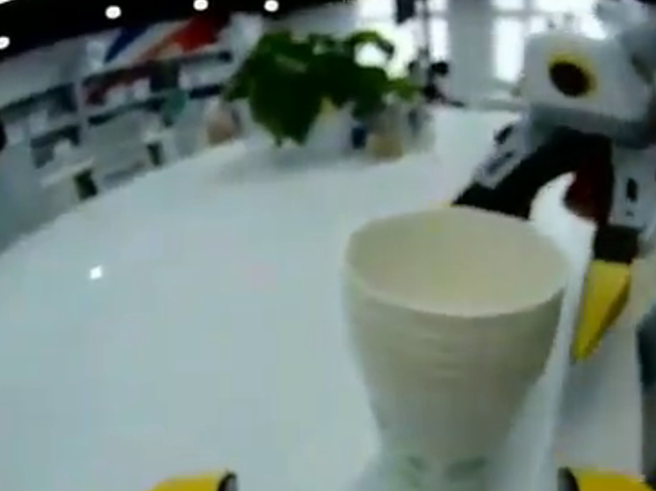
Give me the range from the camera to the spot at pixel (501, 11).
14.4 ft
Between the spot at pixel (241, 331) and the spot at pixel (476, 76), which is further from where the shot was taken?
the spot at pixel (476, 76)
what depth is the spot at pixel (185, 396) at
0.7 ft
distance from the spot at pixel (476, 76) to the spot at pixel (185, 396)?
19.1 ft
